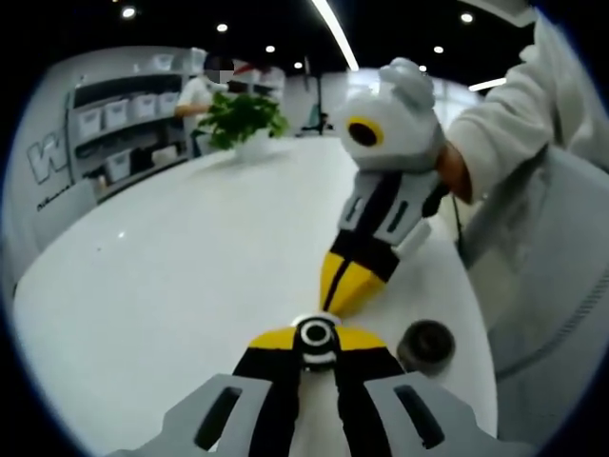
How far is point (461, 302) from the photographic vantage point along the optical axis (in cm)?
15.1

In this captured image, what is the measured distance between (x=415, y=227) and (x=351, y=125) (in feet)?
0.273

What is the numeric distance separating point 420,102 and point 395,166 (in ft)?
0.183

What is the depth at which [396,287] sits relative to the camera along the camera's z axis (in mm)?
179

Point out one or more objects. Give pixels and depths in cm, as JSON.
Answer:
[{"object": "wheel", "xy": [318, 332], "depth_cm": 12.1}]

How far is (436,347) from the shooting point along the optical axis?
100 mm

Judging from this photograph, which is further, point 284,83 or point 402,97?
point 284,83

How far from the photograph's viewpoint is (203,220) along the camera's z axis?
1.023 feet

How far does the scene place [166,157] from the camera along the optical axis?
1819mm

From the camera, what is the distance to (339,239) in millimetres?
168

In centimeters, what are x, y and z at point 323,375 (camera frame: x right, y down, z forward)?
(0.7, 9.4, 11.1)

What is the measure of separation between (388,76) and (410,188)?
8.5cm

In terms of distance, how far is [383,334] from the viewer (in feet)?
0.447

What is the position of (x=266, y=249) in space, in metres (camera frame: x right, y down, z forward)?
(-0.053, 0.018, 0.236)

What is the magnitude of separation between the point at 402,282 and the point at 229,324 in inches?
6.46

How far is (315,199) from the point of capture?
368 mm

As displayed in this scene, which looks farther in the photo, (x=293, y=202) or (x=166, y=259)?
(x=293, y=202)
